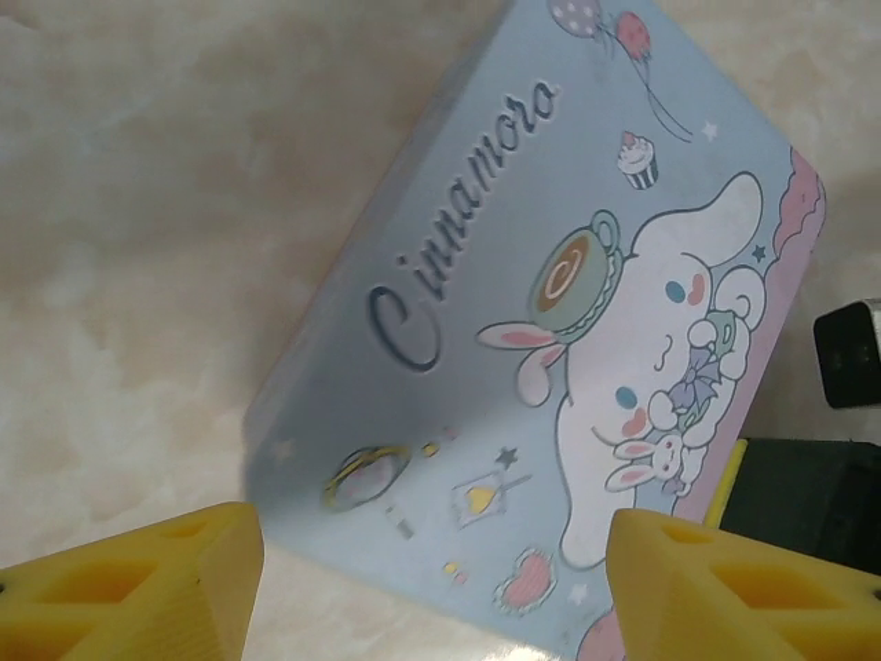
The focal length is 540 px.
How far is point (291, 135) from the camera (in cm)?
22.2
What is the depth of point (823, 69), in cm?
27.2
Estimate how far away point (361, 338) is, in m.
0.123
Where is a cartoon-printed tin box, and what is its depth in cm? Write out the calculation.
Location: (527, 357)
Edge pixels: (402, 592), (705, 58)
Span in the image = √((705 - 402)² + (592 - 58)²) = 614 px
Physical span ≈ 17.1 cm
Depth = focal length × physical span / span in the image = 540 × 17.1 / 614 = 15.0 cm
